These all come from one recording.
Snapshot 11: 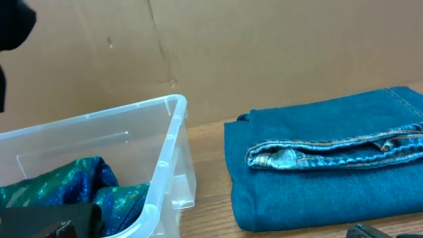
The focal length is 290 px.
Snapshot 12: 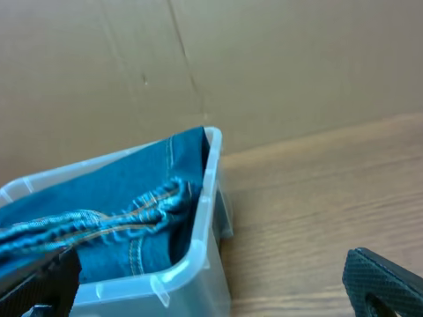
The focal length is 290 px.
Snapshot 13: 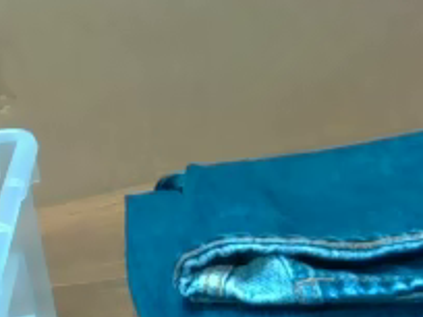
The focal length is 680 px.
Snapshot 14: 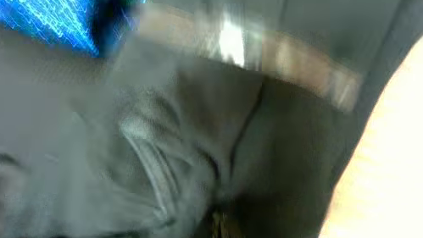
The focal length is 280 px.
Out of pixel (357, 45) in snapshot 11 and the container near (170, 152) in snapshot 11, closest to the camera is the container near (170, 152) in snapshot 11.
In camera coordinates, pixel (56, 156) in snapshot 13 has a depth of 62.2 centimetres.
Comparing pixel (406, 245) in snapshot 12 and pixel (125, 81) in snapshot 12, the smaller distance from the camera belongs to pixel (406, 245) in snapshot 12.
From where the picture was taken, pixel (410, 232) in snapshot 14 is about 18.0 centimetres away.
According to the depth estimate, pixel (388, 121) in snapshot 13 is 66.0 centimetres from the camera.
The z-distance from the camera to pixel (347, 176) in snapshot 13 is 50.1 centimetres.
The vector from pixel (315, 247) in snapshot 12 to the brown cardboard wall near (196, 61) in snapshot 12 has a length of 41.4 centimetres.
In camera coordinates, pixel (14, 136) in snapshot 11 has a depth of 43.8 centimetres.
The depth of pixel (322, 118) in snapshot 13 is 64.9 centimetres.
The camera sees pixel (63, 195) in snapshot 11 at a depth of 35.4 centimetres.
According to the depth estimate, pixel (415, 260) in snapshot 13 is 36.3 centimetres from the camera.
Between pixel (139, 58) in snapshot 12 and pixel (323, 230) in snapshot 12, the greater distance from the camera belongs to pixel (139, 58) in snapshot 12.
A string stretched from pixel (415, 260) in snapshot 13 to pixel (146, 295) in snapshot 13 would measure 14.3 centimetres.
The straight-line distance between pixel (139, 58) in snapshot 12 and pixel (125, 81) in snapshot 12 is 5.8 centimetres.
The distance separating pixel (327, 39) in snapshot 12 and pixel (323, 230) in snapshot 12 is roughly 37.4 centimetres.
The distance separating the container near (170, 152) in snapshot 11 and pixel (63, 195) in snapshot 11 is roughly 18.0 centimetres.
